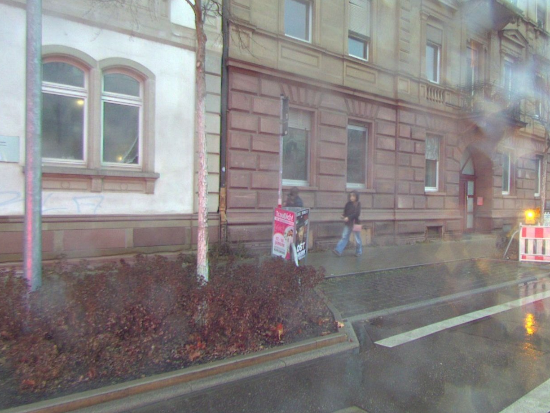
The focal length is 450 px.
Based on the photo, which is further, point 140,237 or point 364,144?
point 364,144

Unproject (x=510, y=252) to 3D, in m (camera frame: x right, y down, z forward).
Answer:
(6.34, 1.20, 11.60)

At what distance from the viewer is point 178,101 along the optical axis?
9.64m

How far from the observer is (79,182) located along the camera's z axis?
27.9 feet

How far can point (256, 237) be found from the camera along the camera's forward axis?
34.7 ft

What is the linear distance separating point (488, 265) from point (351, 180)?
14.2 feet

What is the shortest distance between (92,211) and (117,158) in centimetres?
115

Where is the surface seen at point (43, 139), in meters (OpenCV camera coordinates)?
(-4.14, -1.17, 8.34)

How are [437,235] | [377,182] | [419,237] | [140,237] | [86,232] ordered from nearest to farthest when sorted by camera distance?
[86,232] → [140,237] → [377,182] → [419,237] → [437,235]

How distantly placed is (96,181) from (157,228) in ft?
4.79

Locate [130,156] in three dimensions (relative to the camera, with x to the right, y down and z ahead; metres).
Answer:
(-2.91, -0.97, 9.25)

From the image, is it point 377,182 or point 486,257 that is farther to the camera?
point 377,182

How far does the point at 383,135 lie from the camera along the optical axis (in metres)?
13.3

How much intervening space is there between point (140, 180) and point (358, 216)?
508 centimetres

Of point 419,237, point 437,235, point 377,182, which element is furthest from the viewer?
point 437,235

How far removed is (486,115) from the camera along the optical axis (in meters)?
14.8

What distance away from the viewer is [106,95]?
8918 millimetres

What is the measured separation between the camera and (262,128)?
1068cm

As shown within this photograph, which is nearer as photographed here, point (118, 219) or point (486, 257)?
point (118, 219)

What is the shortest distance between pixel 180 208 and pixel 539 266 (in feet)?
28.5

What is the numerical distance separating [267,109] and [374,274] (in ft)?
14.9

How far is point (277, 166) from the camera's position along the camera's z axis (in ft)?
35.9

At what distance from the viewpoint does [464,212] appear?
17230mm
